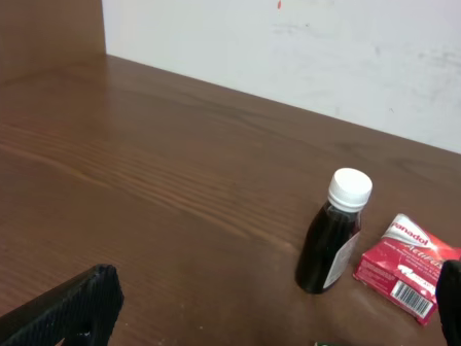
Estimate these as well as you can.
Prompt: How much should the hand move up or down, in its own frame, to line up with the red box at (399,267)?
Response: 0.135 m down

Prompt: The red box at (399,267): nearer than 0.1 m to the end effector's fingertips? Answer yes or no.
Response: No

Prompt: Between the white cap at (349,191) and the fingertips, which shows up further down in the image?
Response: The fingertips

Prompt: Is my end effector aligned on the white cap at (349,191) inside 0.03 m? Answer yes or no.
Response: No

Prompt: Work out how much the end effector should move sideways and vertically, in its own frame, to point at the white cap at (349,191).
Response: 0.057 m to the right, then 0.052 m down

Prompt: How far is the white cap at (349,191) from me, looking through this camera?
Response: 0.239 m

